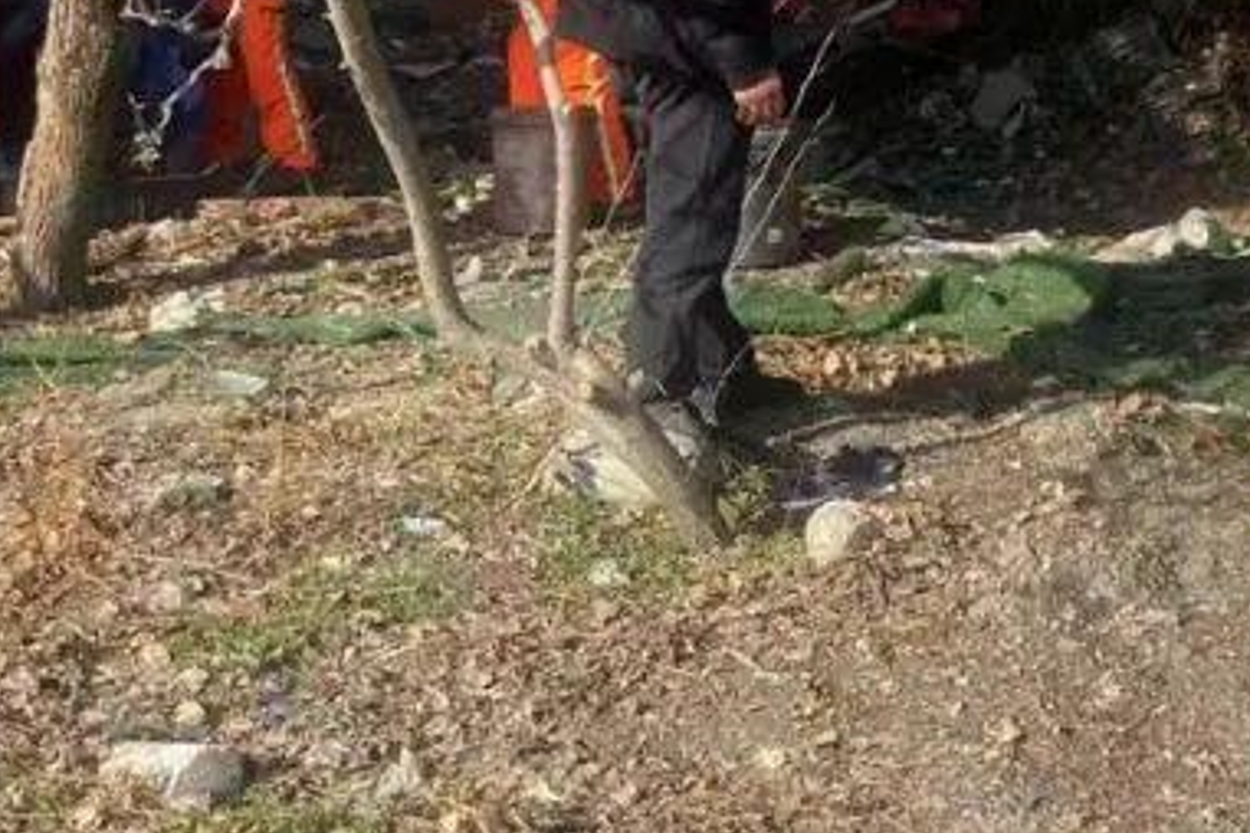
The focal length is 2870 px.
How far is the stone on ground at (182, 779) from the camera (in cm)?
422.7
